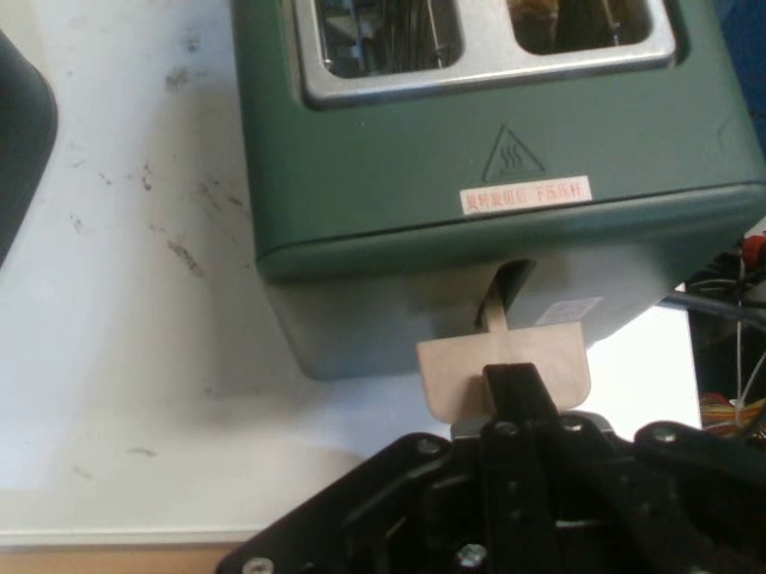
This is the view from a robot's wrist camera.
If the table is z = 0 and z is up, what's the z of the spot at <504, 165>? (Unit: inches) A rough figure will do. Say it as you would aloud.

Six inches.

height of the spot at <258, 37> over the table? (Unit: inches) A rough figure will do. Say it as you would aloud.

Six inches.

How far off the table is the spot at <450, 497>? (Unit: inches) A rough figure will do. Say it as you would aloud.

Seven inches.

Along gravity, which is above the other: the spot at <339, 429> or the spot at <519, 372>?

The spot at <519, 372>.

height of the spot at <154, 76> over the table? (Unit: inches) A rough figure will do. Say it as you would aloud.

Zero inches.

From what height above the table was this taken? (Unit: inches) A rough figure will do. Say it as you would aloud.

Twelve inches.

